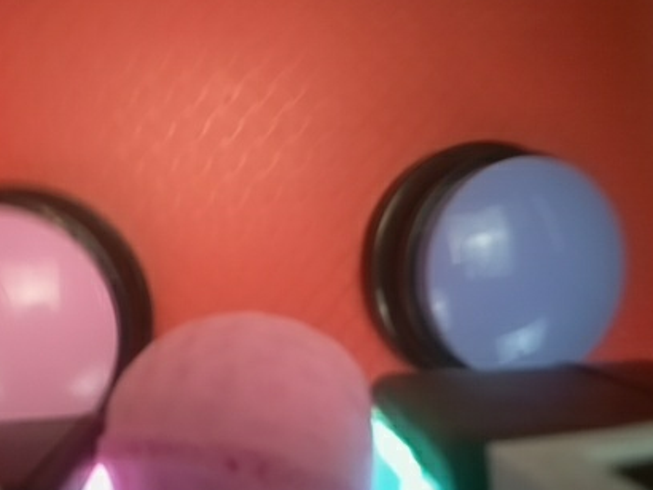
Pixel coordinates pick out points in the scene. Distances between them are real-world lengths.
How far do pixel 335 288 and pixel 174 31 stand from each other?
0.10 metres

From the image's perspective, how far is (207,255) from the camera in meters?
0.18

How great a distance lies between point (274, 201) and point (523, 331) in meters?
0.09

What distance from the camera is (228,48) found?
0.18 meters

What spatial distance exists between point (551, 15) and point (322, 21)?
9.3cm

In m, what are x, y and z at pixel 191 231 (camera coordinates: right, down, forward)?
(-0.045, -0.005, 0.176)

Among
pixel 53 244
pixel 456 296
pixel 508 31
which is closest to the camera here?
pixel 53 244

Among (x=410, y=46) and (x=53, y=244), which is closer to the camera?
(x=53, y=244)

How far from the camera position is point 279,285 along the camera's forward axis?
0.18 meters

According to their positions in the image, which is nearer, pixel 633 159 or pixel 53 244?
pixel 53 244

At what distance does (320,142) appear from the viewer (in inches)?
7.42

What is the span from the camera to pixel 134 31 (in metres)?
0.17

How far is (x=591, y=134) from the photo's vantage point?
22.0 centimetres

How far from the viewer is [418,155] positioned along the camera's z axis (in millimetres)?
198

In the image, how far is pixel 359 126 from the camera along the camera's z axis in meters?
0.19

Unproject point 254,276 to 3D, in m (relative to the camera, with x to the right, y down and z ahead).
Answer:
(-0.025, 0.011, 0.182)

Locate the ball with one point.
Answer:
[239,420]

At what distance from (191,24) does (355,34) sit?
0.06 meters
